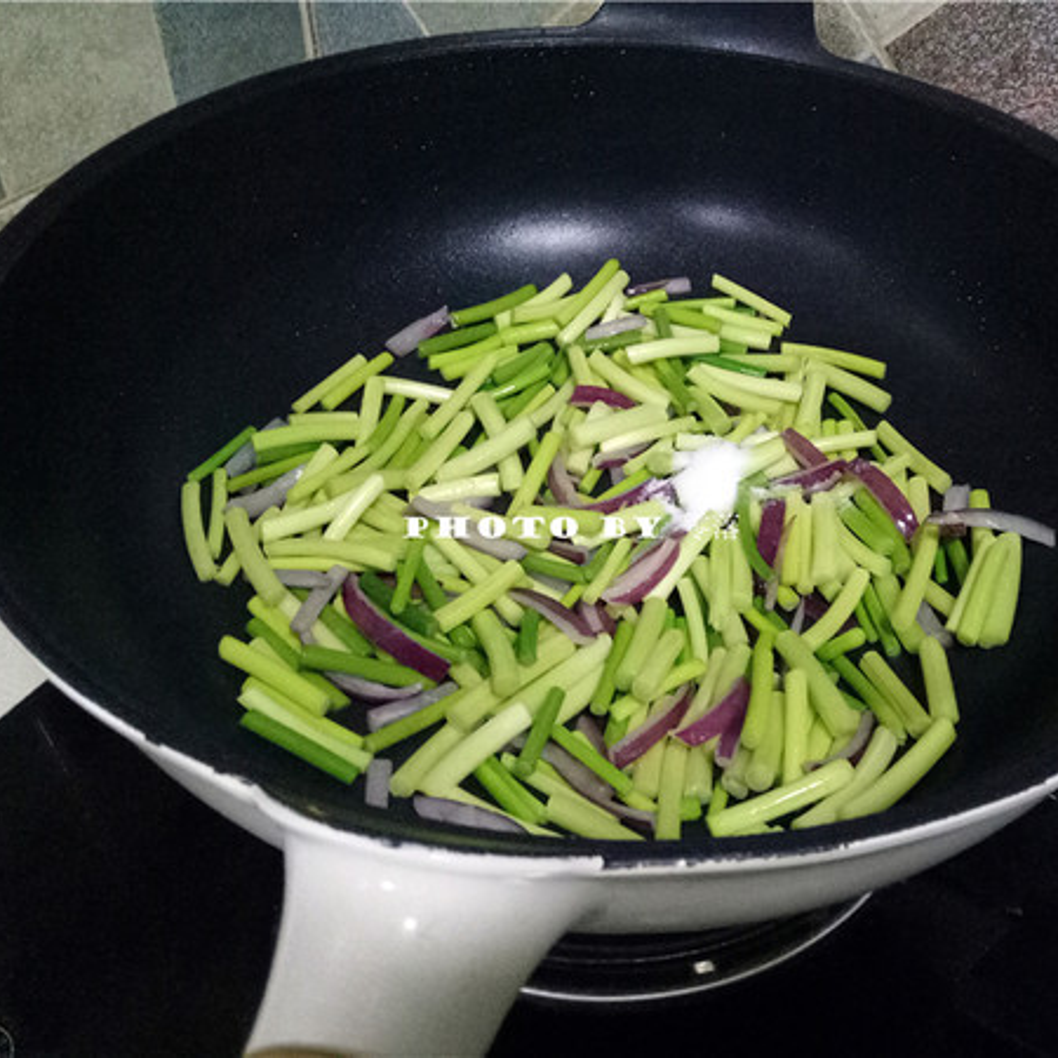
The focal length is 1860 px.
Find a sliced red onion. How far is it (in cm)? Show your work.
Pixel: (995, 523)
Edges: (929, 516), (1054, 532)
Size in the image = √((1054 − 929)² + (532 − 516)²) = 126 px
Actual size ≈ 2.8 cm
Depth = focal length × actual size / size in the image = 1860 × 2.8 / 126 = 41.3 cm
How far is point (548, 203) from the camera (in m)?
0.47
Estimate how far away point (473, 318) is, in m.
0.46
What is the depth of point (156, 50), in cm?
45.8
